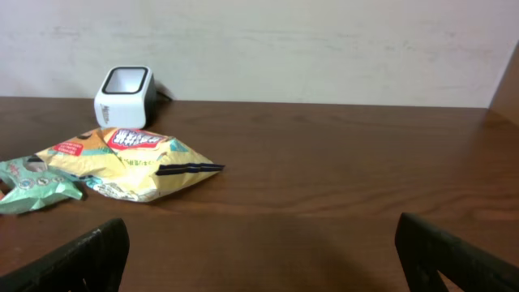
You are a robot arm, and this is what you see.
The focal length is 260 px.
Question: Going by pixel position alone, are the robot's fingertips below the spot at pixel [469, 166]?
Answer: Yes.

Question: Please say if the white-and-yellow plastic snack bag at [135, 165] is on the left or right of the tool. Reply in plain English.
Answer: To line up with the white-and-yellow plastic snack bag at [135, 165], the gripper must shift left.

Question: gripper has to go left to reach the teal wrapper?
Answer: yes

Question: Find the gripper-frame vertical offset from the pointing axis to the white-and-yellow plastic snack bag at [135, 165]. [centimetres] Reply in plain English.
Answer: For the arm to point straight at the white-and-yellow plastic snack bag at [135, 165], its up/down shift in gripper coordinates is 8.7 centimetres down.

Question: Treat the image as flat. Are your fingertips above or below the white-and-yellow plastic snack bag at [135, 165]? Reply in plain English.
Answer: In the image, the fingertips are below the white-and-yellow plastic snack bag at [135, 165].

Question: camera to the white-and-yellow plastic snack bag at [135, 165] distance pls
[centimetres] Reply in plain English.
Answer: The camera is separated from the white-and-yellow plastic snack bag at [135, 165] by 32.6 centimetres.

